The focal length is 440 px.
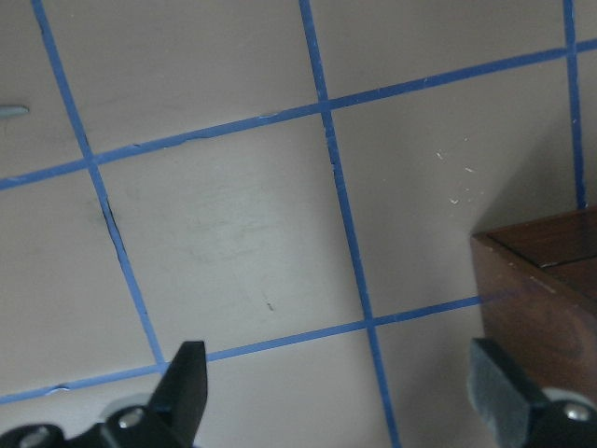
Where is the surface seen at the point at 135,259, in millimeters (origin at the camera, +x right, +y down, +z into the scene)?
(-176, 37, 448)

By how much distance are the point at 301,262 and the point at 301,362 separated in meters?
0.119

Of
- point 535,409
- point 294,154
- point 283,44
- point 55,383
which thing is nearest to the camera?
point 535,409

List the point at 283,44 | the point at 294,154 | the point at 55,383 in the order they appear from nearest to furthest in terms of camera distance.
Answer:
1. the point at 283,44
2. the point at 294,154
3. the point at 55,383

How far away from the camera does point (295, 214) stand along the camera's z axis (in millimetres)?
439

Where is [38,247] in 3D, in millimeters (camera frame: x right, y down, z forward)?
(-273, 25, 443)

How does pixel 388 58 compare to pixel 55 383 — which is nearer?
pixel 388 58

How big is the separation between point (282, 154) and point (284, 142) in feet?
0.039

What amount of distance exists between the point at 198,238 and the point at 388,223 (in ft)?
0.637

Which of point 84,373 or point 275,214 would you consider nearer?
point 275,214

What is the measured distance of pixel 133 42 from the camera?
0.393 m

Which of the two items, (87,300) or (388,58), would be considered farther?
(87,300)

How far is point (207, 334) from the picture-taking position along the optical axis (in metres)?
0.474

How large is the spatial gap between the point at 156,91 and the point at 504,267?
35.5 centimetres

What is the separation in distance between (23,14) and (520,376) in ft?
1.535

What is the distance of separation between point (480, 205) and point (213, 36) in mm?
305

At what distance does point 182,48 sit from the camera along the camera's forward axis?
1.296ft

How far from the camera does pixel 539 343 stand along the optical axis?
35.9cm

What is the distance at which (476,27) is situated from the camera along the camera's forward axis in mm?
396

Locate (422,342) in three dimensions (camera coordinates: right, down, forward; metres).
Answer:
(0.128, 0.131, 0.482)

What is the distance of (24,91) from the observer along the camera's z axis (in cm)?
40.2

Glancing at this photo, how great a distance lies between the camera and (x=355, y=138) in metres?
0.420

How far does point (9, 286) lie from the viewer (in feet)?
1.487
